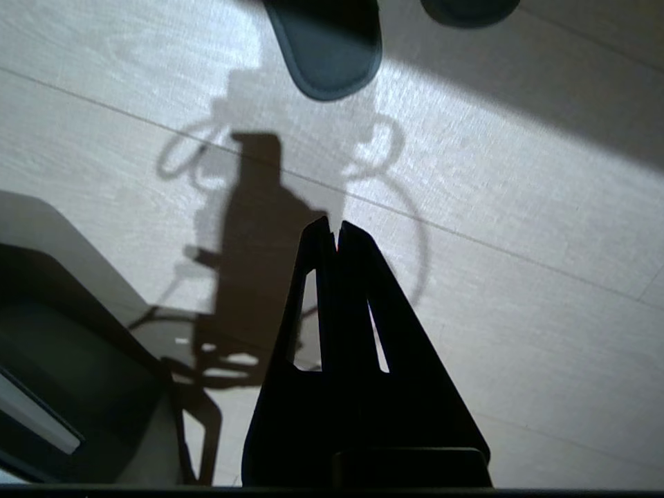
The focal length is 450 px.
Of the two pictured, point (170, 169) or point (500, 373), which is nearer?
point (170, 169)

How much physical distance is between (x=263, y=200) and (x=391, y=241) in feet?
0.436

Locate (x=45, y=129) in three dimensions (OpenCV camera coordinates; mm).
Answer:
(-261, -109, 385)

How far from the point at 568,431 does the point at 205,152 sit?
0.540m

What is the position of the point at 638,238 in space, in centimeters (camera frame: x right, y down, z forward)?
(30.6, -1.0, 46.6)

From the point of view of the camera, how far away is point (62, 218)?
41.8 cm

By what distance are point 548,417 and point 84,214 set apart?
1.883 feet

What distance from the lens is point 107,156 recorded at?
398mm

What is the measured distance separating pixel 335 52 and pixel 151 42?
0.510 feet

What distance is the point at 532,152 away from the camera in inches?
16.67

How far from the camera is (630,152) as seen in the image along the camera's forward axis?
0.429m

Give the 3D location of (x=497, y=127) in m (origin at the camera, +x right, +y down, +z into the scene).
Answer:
(0.148, -0.110, 0.413)

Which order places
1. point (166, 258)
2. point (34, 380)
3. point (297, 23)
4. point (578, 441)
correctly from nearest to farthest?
point (34, 380) < point (297, 23) < point (166, 258) < point (578, 441)

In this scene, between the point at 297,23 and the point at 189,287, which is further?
the point at 189,287

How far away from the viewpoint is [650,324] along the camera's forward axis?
0.508 metres

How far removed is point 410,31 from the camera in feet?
1.233

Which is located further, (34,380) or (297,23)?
(297,23)

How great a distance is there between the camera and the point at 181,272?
44.9 centimetres

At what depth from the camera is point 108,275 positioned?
44.5 centimetres

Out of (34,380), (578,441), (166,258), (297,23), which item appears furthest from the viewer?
(578,441)

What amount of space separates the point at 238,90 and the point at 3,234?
0.912ft

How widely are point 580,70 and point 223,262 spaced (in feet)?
1.210

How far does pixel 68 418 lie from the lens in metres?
0.286
